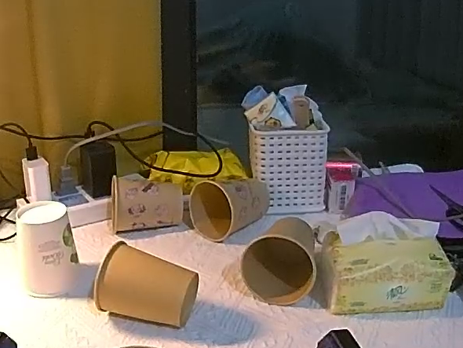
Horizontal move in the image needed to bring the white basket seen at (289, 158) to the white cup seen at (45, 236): left.
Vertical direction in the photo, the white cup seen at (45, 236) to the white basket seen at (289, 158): up.
